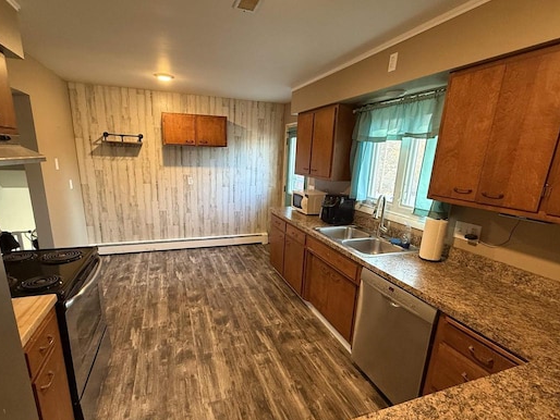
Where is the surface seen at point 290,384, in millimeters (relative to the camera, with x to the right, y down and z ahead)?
(71, 1317, 1974)

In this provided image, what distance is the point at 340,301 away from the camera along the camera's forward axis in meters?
2.40

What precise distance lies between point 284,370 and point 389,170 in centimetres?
215

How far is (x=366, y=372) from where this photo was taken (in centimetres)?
203

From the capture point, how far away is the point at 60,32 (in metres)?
2.15

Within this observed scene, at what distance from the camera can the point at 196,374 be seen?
2.00m

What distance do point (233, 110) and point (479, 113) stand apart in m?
3.75

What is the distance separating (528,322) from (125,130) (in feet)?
15.7

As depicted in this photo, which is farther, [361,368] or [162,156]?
[162,156]

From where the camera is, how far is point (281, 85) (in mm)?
3715

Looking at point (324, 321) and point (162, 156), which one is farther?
point (162, 156)

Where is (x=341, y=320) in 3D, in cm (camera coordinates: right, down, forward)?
(53, 98, 239)

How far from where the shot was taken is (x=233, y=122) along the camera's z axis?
472 centimetres

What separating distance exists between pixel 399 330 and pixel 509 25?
69.7 inches

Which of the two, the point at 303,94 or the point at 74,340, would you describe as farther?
the point at 303,94

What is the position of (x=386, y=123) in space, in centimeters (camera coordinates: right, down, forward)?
(97, -78, 264)

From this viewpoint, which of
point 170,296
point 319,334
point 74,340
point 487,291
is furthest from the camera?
point 170,296

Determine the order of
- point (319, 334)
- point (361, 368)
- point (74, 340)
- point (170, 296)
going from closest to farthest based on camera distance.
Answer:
point (74, 340), point (361, 368), point (319, 334), point (170, 296)

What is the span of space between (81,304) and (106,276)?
2.34 meters

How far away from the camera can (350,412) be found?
1.77 m

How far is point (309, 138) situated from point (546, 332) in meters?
2.72

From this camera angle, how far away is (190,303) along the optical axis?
300cm

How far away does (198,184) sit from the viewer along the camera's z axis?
466 cm
